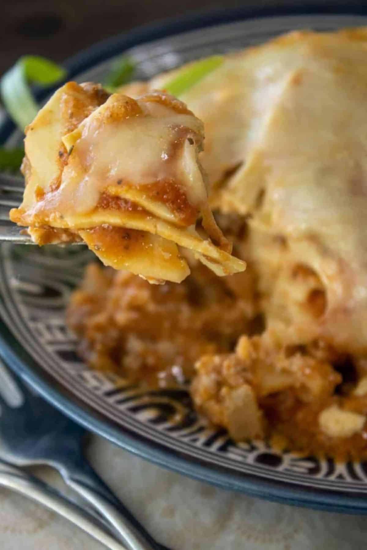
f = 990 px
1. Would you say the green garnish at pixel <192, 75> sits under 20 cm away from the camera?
No
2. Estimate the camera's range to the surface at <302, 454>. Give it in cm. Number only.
34.5
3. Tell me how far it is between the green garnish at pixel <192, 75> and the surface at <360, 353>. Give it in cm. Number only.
12.9
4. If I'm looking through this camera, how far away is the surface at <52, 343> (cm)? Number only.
38.2
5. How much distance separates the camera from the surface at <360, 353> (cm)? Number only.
34.6
